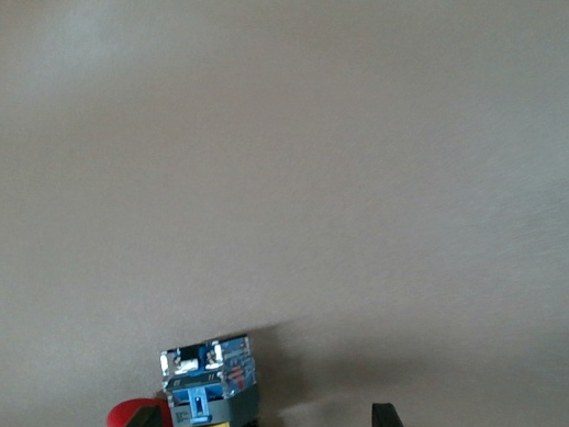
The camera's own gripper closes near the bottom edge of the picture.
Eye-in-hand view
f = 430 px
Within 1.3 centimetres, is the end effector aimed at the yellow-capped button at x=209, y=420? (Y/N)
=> N
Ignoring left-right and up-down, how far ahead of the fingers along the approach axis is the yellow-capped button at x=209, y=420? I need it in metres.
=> 0.013 metres or so.
